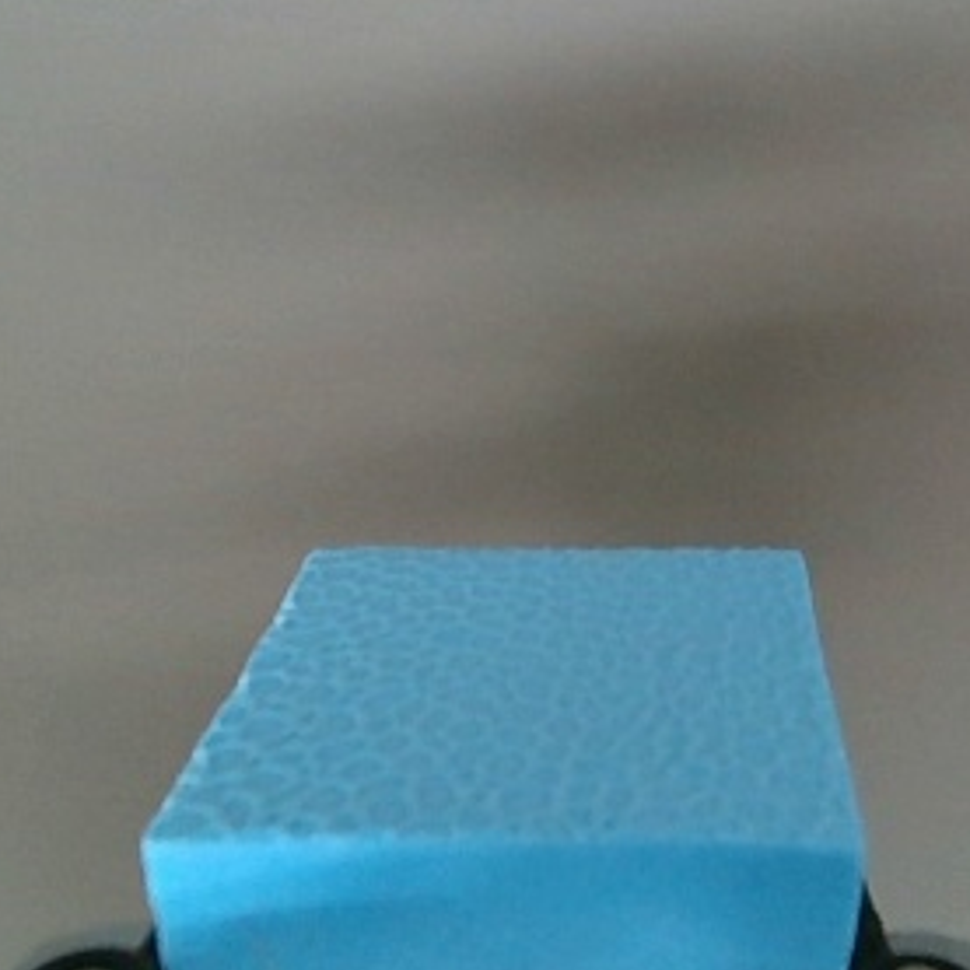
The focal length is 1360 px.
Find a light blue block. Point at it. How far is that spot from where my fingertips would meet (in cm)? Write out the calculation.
Where the fingertips would meet: at (542, 853), depth ≈ 16.4 cm
Light blue block: at (502, 859), depth ≈ 11.7 cm
Ahead = object depth − fingertip depth = 11.7 − 16.4 = -4.7 cm
Right of the fingertips ≈ 0.0 cm
Down from the fingertips ≈ -1.7 cm
Straight-line distance = √(ahead² + right² + down²) = √((-4.7)² + 0.0² + (-1.7)²) = 5.0 cm
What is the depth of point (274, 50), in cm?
29.7
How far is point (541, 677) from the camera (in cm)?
14.4
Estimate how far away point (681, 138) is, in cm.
30.3
